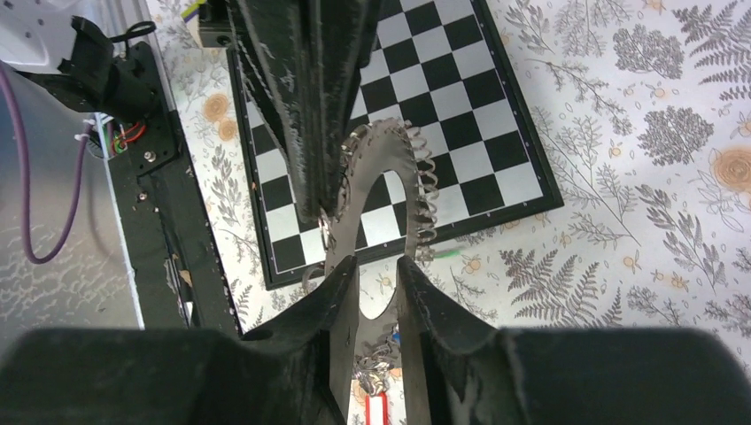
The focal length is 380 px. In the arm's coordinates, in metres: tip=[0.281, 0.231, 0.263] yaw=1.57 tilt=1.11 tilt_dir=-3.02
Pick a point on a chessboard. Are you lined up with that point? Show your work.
Chessboard: at (439, 81)
Where the gripper would land if lowered straight down: (442, 286)
Error right in the picture ≈ 0.009 m
Error up in the picture ≈ 0.215 m
Picture right, in the arm's axes = (cos(yaw), sin(yaw)) = (cos(1.57), sin(1.57)) = (0.001, 1.000)
Picture up, in the arm's axes = (-sin(yaw), cos(yaw)) = (-1.000, 0.001)
Move = error right · picture right + error up · picture up = 0.009 · (0.001, 1.000) + 0.215 · (-1.000, 0.001) = (-0.215, 0.009) m
New position = tip + move = (0.281, 0.231) + (-0.215, 0.009) = (0.066, 0.240) m
Distance to move = √((-0.215)² + 0.009²) = 0.215 m
Lined up (within 0.02 m)? 0.215 ≥ 0.02, so no
